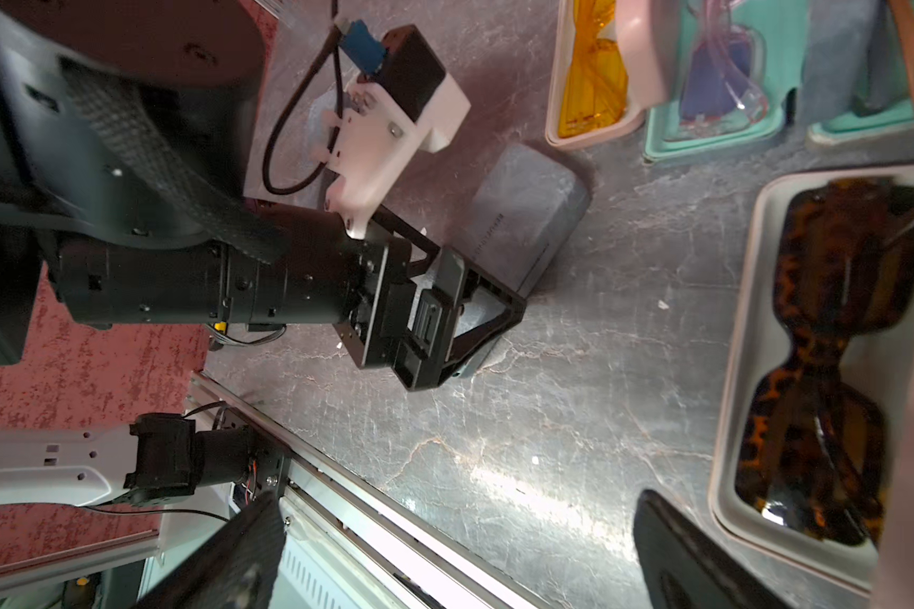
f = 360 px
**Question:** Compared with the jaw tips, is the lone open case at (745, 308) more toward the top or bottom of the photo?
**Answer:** top

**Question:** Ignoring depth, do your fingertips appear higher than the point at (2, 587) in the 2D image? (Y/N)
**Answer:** Y

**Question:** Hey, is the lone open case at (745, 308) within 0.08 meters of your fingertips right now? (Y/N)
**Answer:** N

